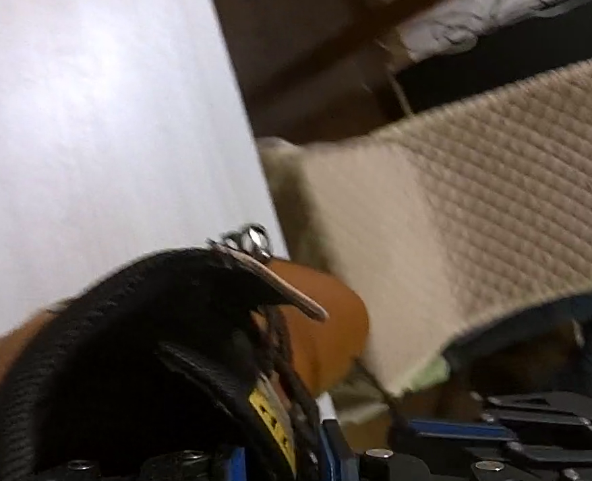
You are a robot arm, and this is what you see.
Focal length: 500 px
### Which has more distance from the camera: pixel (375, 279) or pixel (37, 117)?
Pixel (375, 279).

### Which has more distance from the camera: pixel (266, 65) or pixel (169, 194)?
Pixel (266, 65).

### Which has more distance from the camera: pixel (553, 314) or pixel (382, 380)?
Pixel (553, 314).

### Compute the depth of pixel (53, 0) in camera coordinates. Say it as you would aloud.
Two hundred ninety-four millimetres.

